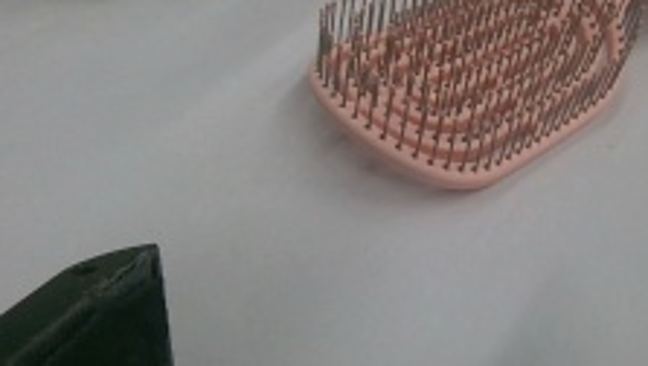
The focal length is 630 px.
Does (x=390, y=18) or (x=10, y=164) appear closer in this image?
(x=10, y=164)

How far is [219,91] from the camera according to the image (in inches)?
8.50

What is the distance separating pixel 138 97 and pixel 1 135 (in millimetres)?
40

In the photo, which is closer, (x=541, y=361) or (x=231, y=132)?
(x=541, y=361)

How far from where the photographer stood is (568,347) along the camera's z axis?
15.8 centimetres

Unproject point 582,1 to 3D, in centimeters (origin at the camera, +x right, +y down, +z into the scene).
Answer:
(9.8, -6.9, 23.3)

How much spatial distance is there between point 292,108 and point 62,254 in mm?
81

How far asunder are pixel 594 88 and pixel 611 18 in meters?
0.036

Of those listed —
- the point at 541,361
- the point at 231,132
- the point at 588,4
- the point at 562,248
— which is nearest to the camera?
the point at 541,361

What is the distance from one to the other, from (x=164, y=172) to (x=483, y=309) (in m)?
0.100

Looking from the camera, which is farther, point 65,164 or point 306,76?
point 306,76

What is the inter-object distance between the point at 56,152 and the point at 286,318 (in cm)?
8.7

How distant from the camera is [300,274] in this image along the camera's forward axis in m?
0.172

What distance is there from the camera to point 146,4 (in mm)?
243

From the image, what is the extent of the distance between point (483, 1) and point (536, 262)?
109 millimetres

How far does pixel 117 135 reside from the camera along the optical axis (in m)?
0.202

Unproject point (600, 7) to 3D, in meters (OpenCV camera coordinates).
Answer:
(0.104, -0.067, 0.230)

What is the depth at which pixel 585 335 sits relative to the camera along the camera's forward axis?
0.160 m

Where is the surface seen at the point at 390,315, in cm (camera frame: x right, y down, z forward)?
(1.8, 3.5, 16.4)

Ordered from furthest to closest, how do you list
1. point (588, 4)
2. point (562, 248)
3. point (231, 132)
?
1. point (588, 4)
2. point (231, 132)
3. point (562, 248)

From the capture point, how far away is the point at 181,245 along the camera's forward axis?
0.581 ft

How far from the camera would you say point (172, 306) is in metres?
0.165

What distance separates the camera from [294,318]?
163 mm
